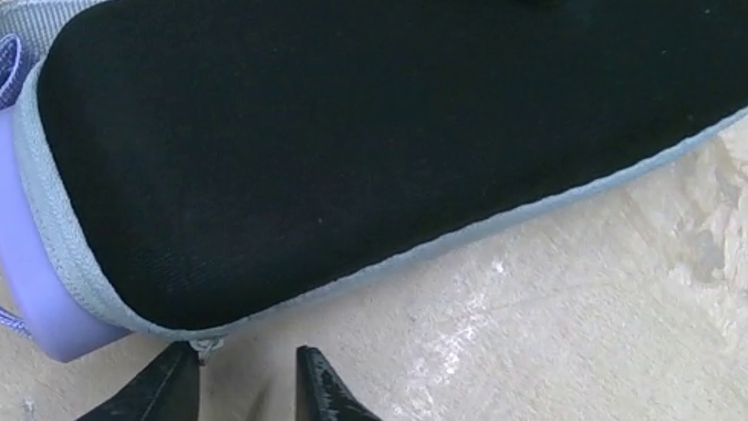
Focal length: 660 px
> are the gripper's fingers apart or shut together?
apart, so it's open
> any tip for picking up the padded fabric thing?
pinch it by its trimmed edge
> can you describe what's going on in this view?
a big black padded fabric item with grey trim fills most of the view, with some purple material and cord at its left side. it's lying on a worn, pale beige surface with scuffs and rough patches. two dark gripper fingertips poke in from the bottom edge.
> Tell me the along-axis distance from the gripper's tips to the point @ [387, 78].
about 0.027 m
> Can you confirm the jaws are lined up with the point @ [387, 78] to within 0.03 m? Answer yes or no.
no
